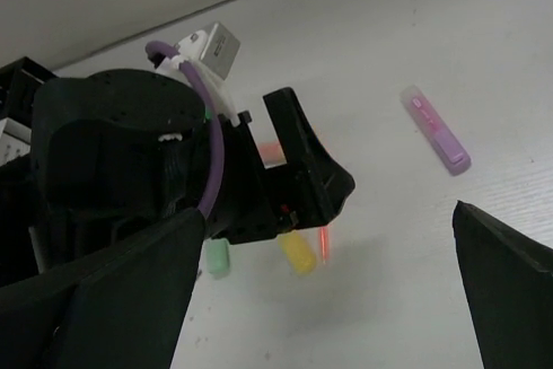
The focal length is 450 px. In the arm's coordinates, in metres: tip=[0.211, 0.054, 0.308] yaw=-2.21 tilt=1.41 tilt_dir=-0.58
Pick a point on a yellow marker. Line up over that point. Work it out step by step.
Yellow marker: pixel (299, 253)
Going straight down, the gripper lands at: (464, 334)
Error right in the image: about -0.155 m
Error up in the image: about 0.088 m
Image right, in the arm's axes = (cos(yaw), sin(yaw)) = (cos(-2.21), sin(-2.21)) = (-0.597, -0.803)
Image up, in the arm's axes = (-sin(yaw), cos(yaw)) = (0.803, -0.597)
Move = error right * image right + error up * image up = -0.155 * (-0.597, -0.803) + 0.088 * (0.803, -0.597) = (0.163, 0.072) m
Target = tip + move = (0.211, 0.054) + (0.163, 0.072) = (0.374, 0.126) m
Distance to move = sqrt(0.163^2 + 0.072^2) = 0.178 m
Lined up already (within 0.02 m)? 0.178 >= 0.02, so no
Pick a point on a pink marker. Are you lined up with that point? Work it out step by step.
Pink marker: pixel (455, 157)
Going straight down, the gripper lands at: (464, 334)
Error right in the image: about 0.016 m, ignoring height (the point only appears left of the landing spot because of the viewpoint)
Error up in the image: about 0.163 m
Image right, in the arm's axes = (cos(yaw), sin(yaw)) = (cos(-2.21), sin(-2.21)) = (-0.597, -0.803)
Image up, in the arm's axes = (-sin(yaw), cos(yaw)) = (0.803, -0.597)
Move = error right * image right + error up * image up = 0.016 * (-0.597, -0.803) + 0.163 * (0.803, -0.597) = (0.121, -0.110) m
Target = tip + move = (0.211, 0.054) + (0.121, -0.110) = (0.332, -0.056) m
Distance to move = sqrt(0.121^2 + (-0.110)^2) = 0.164 m
Lined up (within 0.02 m)? 0.164 >= 0.02, so no
